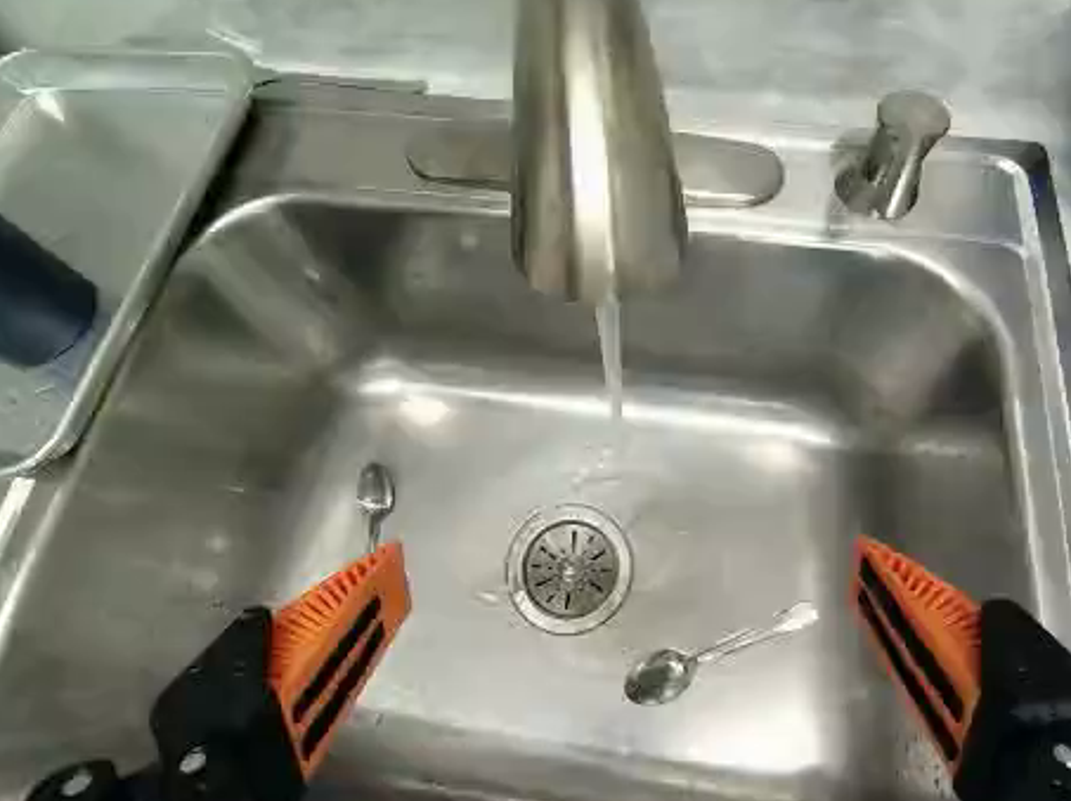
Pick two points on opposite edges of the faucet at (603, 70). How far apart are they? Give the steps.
Actual size ≈ 4.0 cm
Edges: (514, 74), (656, 69)
Size in the image = √((656 - 514)² + (74 - 69)²) = 142 px
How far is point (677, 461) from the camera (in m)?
0.527
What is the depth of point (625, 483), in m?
0.525
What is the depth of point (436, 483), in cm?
53.0
